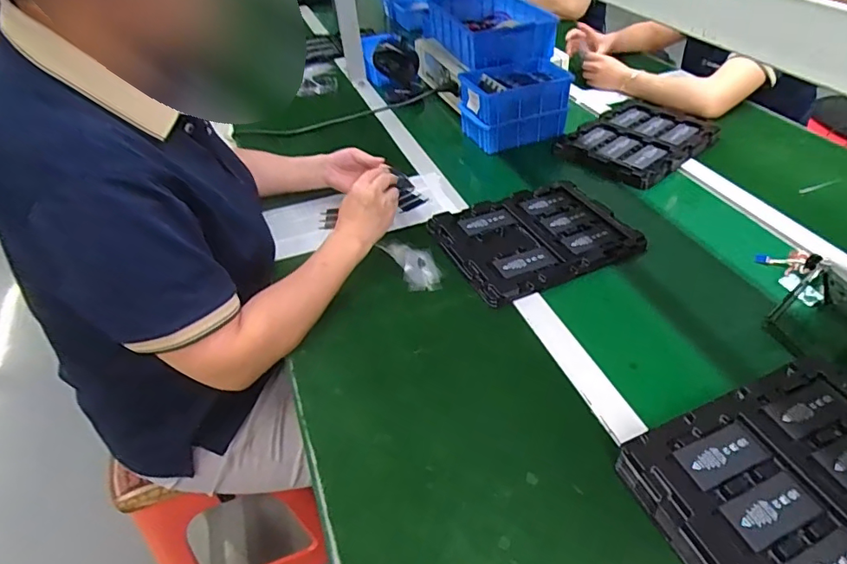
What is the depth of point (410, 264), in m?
0.759
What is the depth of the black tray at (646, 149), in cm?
104.6
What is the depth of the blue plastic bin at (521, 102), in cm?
108.1
